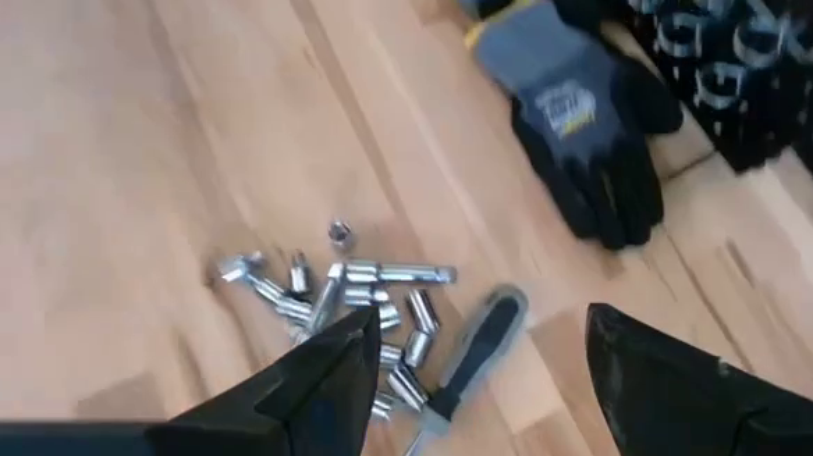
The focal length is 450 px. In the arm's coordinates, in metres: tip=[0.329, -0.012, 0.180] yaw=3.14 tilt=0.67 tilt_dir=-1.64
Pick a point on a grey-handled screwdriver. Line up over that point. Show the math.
Grey-handled screwdriver: at (467, 353)
Going straight down, the gripper lands at: (445, 363)
Gap right in the picture ≈ 0.012 m
Gap up in the picture ≈ 0.005 m
Picture right, in the arm's axes = (cos(yaw), sin(yaw)) = (cos(3.14), sin(3.14)) = (-1.000, 0.002)
Picture up, in the arm's axes = (-sin(yaw), cos(yaw)) = (-0.002, -1.000)
Move = gap right × picture right + gap up × picture up = 0.012 × (-1.000, 0.002) + 0.005 × (-0.002, -1.000) = (-0.012, -0.005) m
New position = tip + move = (0.329, -0.012) + (-0.012, -0.005) = (0.317, -0.017) m
Length of the move = √((-0.012)² + (-0.005)²) = 0.013 m
Lined up already (within 0.02 m)? 0.013 < 0.02, so yes
